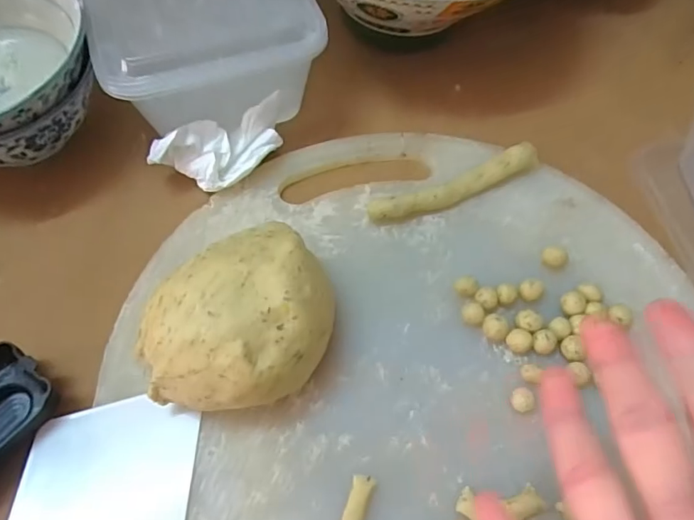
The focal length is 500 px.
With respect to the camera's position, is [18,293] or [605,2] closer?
[18,293]

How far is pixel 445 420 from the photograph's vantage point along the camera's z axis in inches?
10.48

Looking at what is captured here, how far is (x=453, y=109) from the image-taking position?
400 mm

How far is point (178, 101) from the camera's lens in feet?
1.075

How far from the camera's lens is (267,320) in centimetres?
23.1

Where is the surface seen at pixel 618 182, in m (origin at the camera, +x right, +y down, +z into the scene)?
(0.198, -0.057, 0.362)

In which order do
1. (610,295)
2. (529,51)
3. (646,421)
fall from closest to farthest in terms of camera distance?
1. (646,421)
2. (610,295)
3. (529,51)

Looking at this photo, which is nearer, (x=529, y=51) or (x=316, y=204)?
(x=316, y=204)

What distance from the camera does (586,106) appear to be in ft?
1.313

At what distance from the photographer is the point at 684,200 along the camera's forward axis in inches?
13.58

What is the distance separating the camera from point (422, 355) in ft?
0.936

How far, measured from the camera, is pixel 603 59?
1.398ft

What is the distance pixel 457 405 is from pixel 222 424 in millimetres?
126

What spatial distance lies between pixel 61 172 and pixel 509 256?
0.319 meters

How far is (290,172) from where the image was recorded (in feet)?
1.162

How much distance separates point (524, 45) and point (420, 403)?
334 millimetres

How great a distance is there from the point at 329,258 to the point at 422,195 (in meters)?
0.074

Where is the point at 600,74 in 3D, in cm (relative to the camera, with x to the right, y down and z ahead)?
(21.3, -15.5, 41.7)

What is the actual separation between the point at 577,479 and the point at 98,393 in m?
0.236

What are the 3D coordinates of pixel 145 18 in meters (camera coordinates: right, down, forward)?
(-0.131, -0.157, 0.323)

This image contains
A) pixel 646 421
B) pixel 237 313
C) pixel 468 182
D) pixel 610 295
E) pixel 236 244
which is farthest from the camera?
pixel 468 182

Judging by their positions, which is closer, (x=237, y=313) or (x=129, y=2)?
(x=237, y=313)

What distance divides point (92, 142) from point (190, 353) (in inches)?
8.84
